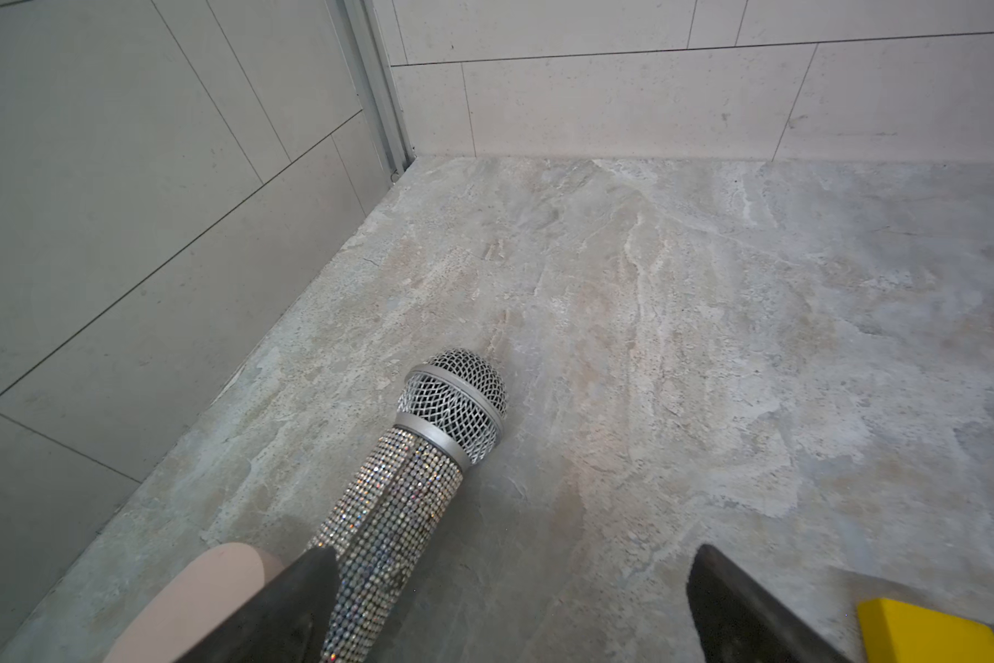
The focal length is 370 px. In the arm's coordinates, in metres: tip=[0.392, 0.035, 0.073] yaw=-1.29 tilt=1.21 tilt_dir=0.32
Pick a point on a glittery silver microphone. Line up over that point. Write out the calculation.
Glittery silver microphone: at (379, 526)
Spot straight below the gripper: (530, 607)
Offset right in the image ~ -0.048 m
Offset up in the image ~ 0.016 m
Image right, in the arm's axes = (cos(yaw), sin(yaw)) = (cos(-1.29), sin(-1.29)) = (0.277, -0.961)
Image up, in the arm's axes = (-sin(yaw), cos(yaw)) = (0.961, 0.277)
Move = offset right * image right + offset up * image up = -0.048 * (0.277, -0.961) + 0.016 * (0.961, 0.277) = (0.002, 0.051) m
New position = tip + move = (0.392, 0.035) + (0.002, 0.051) = (0.394, 0.086) m
Distance to move = sqrt(0.002**2 + 0.051**2) = 0.051 m
Lined up before the move (within 0.02 m)? 0.051 >= 0.02, so no
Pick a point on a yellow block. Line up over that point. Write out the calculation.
Yellow block: at (909, 633)
Spot straight below the gripper: (530, 607)
Offset right in the image ~ 0.121 m
Offset up in the image ~ -0.011 m
Image right, in the arm's axes = (cos(yaw), sin(yaw)) = (cos(-1.29), sin(-1.29)) = (0.277, -0.961)
Image up, in the arm's axes = (-sin(yaw), cos(yaw)) = (0.961, 0.277)
Move = offset right * image right + offset up * image up = 0.121 * (0.277, -0.961) + (-0.011) * (0.961, 0.277) = (0.023, -0.119) m
New position = tip + move = (0.392, 0.035) + (0.023, -0.119) = (0.415, -0.084) m
Distance to move = sqrt(0.023**2 + (-0.119)**2) = 0.121 m
Lined up before the move (within 0.02 m)? 0.121 >= 0.02, so no
